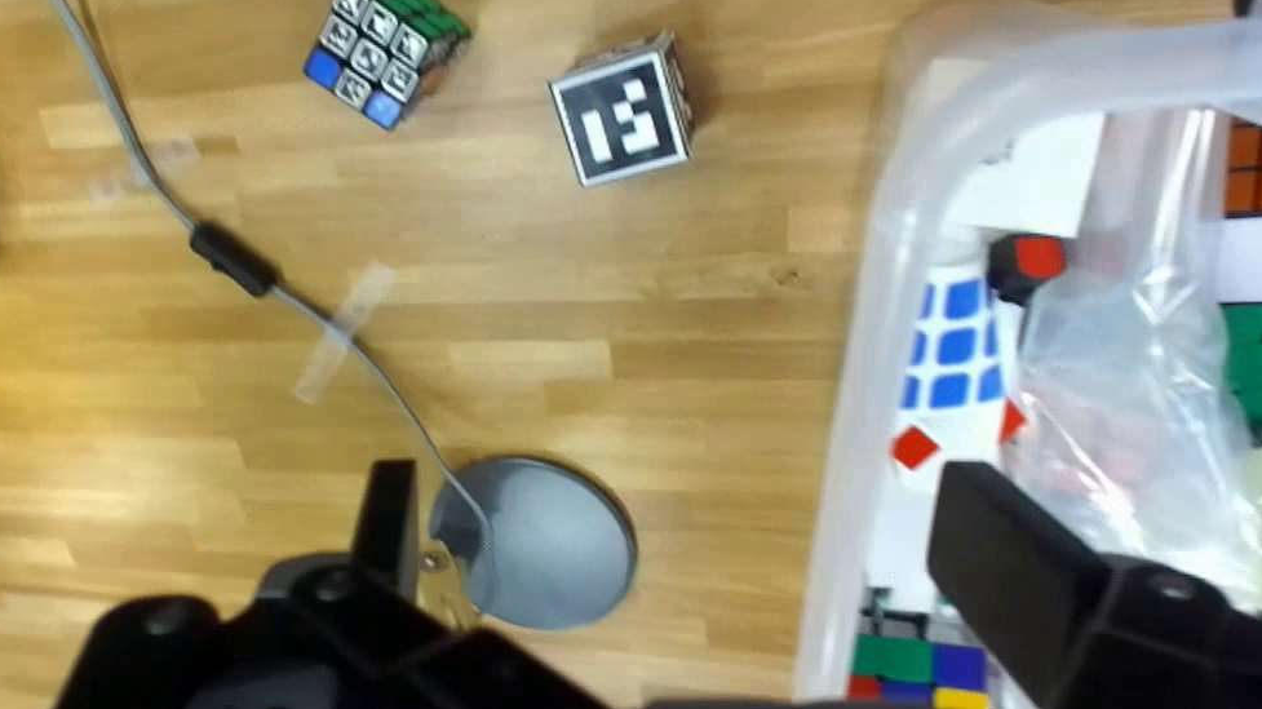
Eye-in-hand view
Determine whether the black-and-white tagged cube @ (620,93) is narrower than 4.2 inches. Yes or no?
Yes
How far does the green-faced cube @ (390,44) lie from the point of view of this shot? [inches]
18.7 inches
